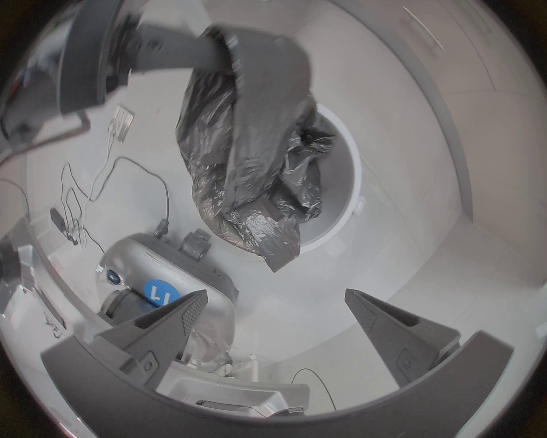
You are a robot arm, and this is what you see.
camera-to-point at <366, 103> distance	0.334 m
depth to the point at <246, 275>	0.552 m
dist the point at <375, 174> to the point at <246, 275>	0.603 m
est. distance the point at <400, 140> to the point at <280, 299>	0.804 m
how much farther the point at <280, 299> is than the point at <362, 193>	0.168 m
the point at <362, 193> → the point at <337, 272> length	0.347 m
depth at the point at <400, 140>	0.376 m
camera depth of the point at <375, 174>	0.428 m
